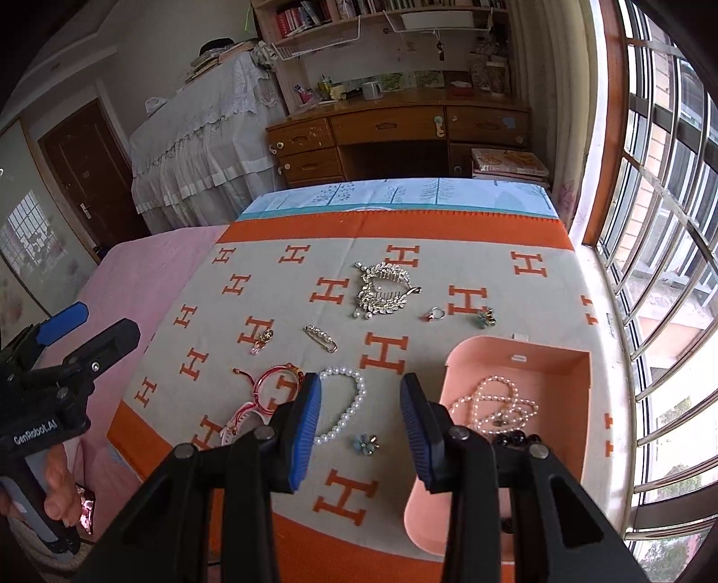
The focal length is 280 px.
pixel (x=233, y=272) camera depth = 442 millimetres
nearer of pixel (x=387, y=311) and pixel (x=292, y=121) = Pixel (x=387, y=311)
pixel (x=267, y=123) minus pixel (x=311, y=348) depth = 859 millimetres
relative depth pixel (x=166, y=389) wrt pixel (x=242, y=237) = -197 millimetres
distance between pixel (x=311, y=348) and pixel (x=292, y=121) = 1188 millimetres
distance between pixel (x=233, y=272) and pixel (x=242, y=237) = 110 millimetres
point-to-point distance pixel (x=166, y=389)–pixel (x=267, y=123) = 1412 millimetres
